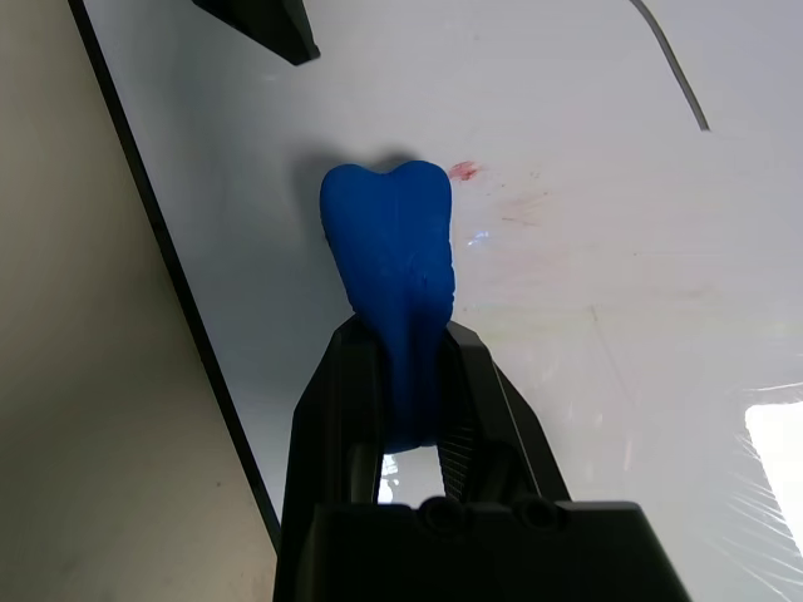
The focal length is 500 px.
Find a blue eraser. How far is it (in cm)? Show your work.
Location: (385, 220)
Edge pixels: (384, 174), (399, 450)
Size in the image = √((399 − 384)² + (450 − 174)²) = 276 px
Actual size ≈ 6.7 cm
Depth = focal length × actual size / size in the image = 500 × 6.7 / 276 = 12.1 cm
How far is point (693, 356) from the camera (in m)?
0.155
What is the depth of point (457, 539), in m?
0.062
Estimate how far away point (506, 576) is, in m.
0.058
